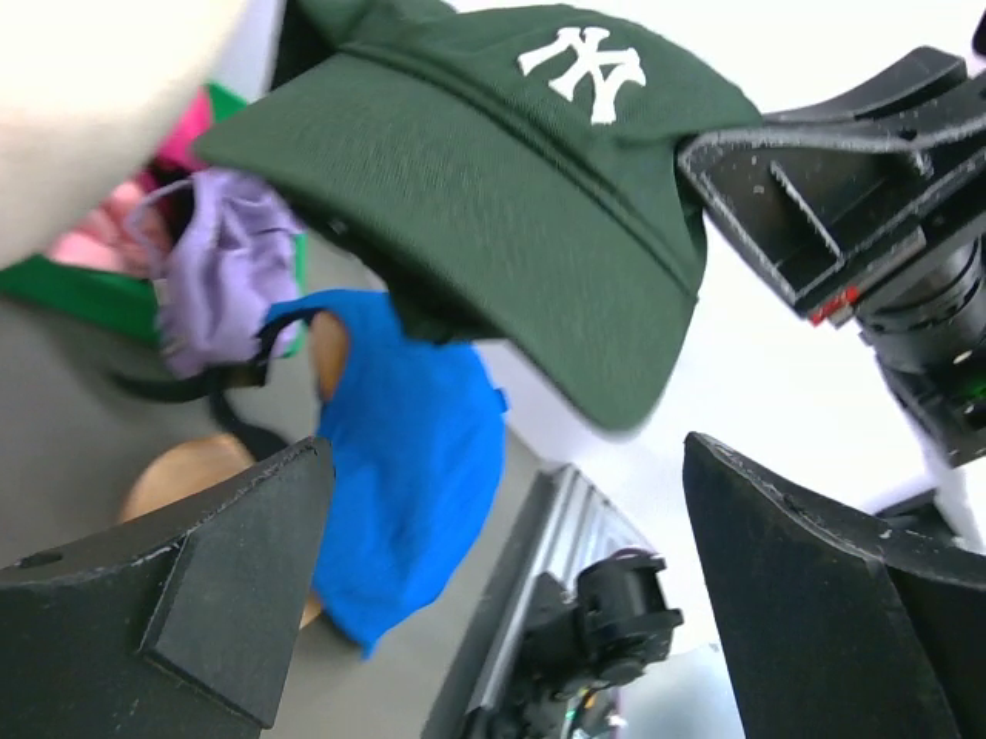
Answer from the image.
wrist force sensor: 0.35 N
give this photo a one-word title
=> grasping
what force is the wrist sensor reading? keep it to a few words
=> 0.35 N
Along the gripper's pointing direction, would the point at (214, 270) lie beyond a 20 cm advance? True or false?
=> true
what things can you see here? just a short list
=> green cap, blue and purple fabric, black robot parts
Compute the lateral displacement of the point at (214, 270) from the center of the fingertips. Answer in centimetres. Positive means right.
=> -20.2
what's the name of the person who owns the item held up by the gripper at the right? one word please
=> unknown
